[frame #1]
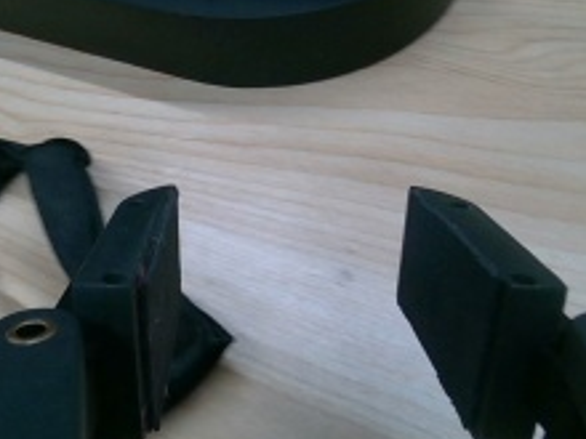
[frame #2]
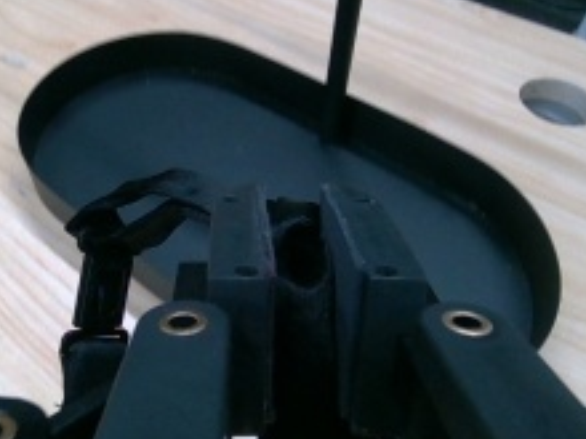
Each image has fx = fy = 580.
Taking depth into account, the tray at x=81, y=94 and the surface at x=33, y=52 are 7 centimetres apart.
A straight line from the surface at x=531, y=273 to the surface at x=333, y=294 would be 22 centimetres long.
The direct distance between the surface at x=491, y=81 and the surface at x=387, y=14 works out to 10 centimetres.
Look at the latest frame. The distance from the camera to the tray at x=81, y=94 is 36 centimetres.
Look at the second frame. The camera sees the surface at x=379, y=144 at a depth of 33 centimetres.
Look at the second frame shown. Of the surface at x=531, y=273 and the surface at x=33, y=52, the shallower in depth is the surface at x=531, y=273.
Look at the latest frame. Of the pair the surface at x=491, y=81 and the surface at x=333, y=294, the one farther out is the surface at x=491, y=81.
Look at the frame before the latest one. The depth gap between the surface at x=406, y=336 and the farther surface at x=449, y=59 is 6 centimetres.
